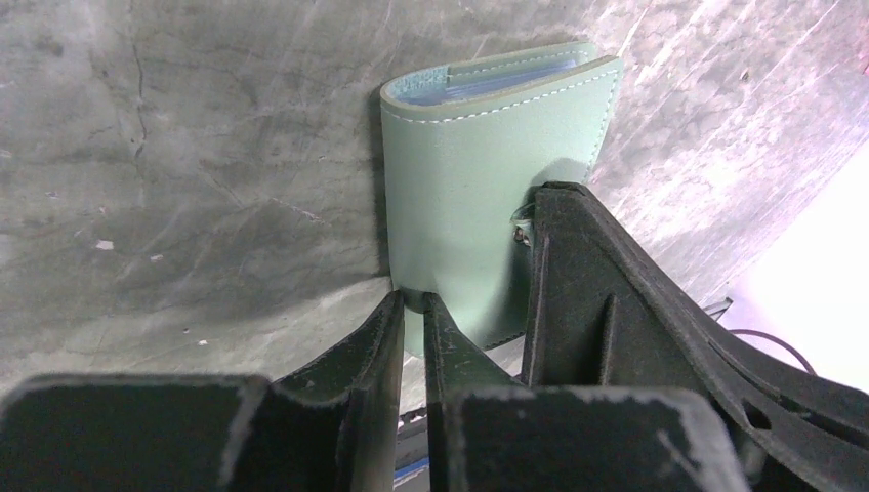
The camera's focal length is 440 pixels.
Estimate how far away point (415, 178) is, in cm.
11.7
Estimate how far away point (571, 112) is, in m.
0.123
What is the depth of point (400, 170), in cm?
11.8
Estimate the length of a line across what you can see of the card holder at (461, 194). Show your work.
Actual span ≈ 7.9 cm
Edge pixels: (417, 289), (520, 50)
Span in pixels = √((520 - 417)² + (289 - 50)²) = 260 px
